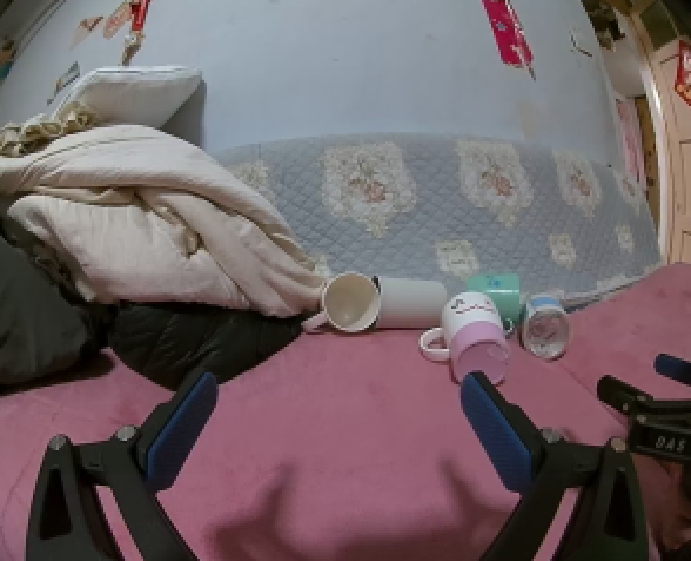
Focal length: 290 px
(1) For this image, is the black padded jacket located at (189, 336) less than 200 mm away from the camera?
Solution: No
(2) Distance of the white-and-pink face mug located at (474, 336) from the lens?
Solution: 262 mm
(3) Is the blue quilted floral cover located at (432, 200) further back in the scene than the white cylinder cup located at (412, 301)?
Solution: Yes
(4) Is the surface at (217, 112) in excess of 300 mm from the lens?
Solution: Yes
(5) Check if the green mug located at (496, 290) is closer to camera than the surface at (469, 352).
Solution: No
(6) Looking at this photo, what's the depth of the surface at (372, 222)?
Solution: 564 mm
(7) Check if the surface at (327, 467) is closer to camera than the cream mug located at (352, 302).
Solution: Yes
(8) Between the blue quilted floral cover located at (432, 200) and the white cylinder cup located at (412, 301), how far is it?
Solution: 260 mm
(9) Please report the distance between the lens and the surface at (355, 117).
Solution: 614 mm
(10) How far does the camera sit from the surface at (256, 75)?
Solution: 581 mm
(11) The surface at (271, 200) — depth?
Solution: 568 mm
